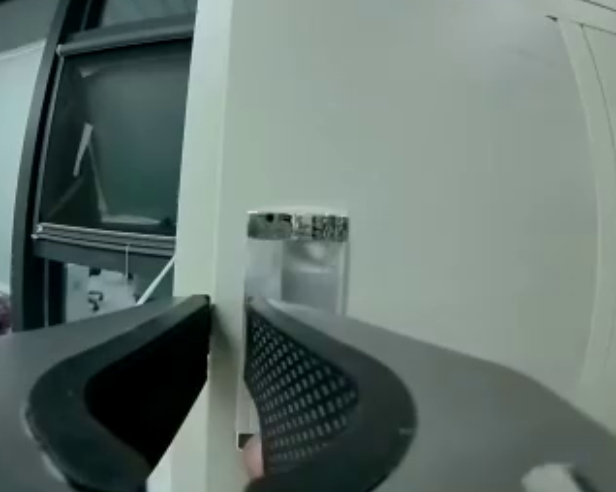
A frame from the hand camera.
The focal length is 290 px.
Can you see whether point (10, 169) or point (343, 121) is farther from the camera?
Point (10, 169)
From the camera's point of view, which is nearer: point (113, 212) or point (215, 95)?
Point (215, 95)
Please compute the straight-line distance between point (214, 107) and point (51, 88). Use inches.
About 47.5 in
